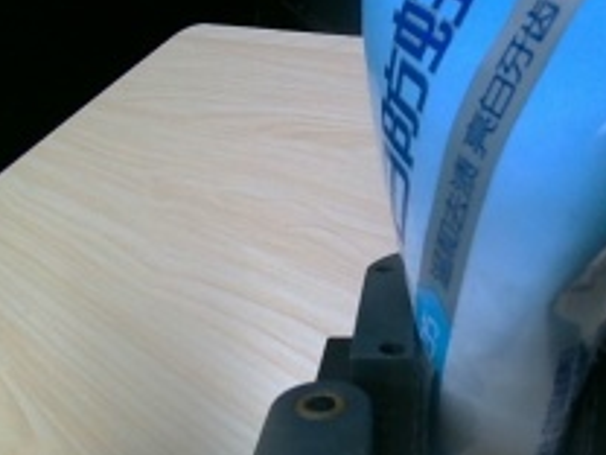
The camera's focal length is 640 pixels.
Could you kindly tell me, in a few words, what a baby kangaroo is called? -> A joey.
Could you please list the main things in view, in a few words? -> A printed package, a gripper and a table.
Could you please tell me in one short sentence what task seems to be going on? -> A gripper seems to be holding or grasping a toothpaste package above a table.
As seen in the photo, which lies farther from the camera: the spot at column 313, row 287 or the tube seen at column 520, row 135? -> The spot at column 313, row 287
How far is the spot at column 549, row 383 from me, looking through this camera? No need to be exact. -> About 69 millimeters
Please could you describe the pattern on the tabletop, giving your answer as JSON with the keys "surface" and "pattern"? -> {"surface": "tabletop", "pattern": "light wood grain"}
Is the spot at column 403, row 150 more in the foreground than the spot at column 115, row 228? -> Yes
